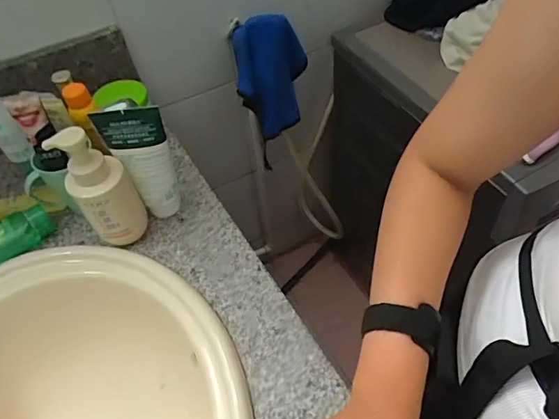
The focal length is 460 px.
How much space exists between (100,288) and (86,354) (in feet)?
0.33

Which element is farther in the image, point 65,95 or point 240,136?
point 240,136

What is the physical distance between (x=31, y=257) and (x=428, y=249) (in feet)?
1.85

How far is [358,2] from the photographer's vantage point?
40.56 inches

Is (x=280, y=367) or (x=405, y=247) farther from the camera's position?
(x=280, y=367)

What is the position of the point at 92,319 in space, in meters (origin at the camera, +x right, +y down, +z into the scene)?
(-0.283, 0.168, 0.717)

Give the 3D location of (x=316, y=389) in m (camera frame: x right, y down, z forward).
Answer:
(0.046, 0.218, 0.552)

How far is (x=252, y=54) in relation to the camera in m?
0.86

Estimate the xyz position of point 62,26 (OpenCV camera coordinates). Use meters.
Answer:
(-0.362, -0.307, 0.791)

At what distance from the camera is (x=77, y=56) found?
0.79m

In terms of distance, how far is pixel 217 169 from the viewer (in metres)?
1.19

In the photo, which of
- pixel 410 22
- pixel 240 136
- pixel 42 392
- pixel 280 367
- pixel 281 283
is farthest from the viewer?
pixel 281 283

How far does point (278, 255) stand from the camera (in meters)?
1.46

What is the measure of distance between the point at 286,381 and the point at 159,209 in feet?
1.06

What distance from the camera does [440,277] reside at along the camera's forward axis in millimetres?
395

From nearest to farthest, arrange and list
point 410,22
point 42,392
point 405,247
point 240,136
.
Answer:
point 405,247
point 42,392
point 410,22
point 240,136

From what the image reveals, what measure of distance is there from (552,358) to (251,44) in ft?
2.32

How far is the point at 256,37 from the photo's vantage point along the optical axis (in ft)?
2.74

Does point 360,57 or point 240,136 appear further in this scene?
point 240,136

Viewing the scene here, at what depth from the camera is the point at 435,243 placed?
394mm

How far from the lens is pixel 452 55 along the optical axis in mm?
842

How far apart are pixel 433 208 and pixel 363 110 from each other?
0.73m

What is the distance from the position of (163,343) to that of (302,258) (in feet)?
2.79
